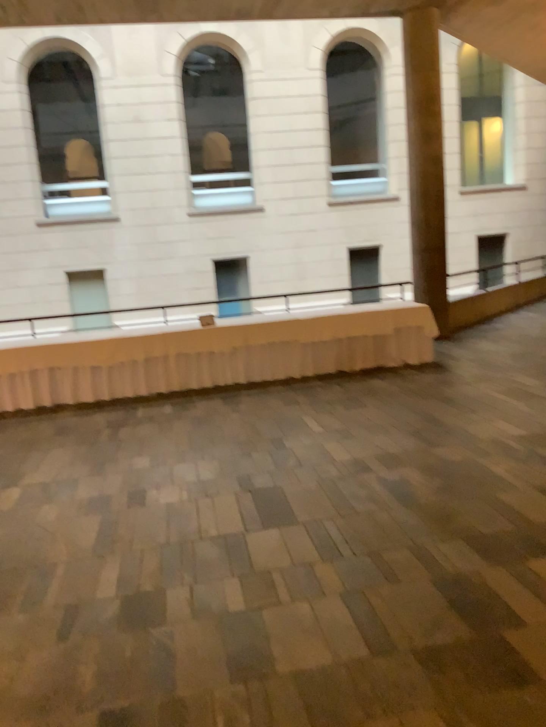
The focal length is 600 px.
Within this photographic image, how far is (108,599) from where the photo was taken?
2877 millimetres

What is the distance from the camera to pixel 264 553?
3.19 metres

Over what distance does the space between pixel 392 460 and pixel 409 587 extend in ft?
5.64

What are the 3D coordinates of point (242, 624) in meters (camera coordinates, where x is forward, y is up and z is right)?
(2.57, -1.15, -0.13)

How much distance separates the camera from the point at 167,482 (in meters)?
4.33

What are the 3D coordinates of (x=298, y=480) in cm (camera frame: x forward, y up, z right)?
(419, -86, 19)

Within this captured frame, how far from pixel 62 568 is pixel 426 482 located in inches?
89.1

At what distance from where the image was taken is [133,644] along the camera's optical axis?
2504 millimetres

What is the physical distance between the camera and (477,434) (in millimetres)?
4789

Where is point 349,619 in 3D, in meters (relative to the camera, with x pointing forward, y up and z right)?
(2.55, -1.11, 0.33)

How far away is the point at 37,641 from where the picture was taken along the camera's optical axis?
2.58 meters

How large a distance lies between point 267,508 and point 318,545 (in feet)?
2.00

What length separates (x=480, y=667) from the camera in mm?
2191

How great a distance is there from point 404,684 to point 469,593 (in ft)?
2.20

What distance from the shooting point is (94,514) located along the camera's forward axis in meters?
3.90

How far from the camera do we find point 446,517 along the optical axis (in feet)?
11.3
